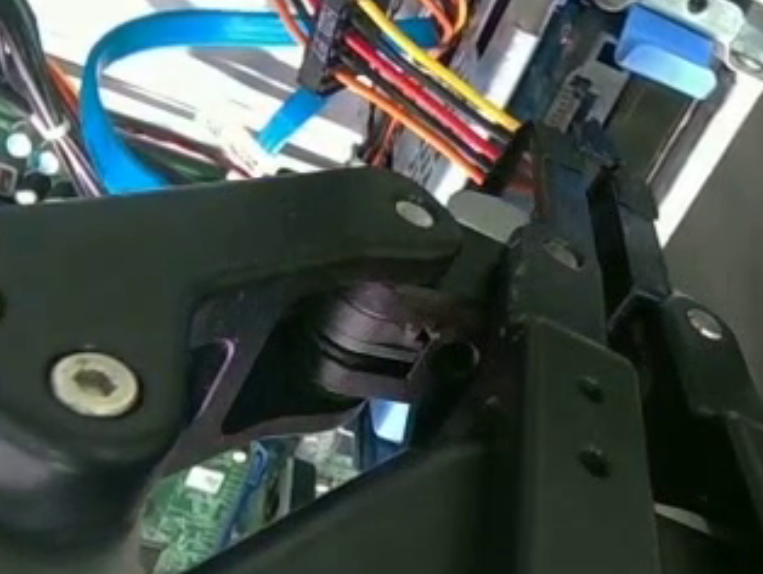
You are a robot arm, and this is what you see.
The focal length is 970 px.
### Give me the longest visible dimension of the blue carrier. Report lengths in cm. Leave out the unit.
1.7

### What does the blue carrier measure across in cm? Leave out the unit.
1.0

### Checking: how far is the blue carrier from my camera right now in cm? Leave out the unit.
15.8

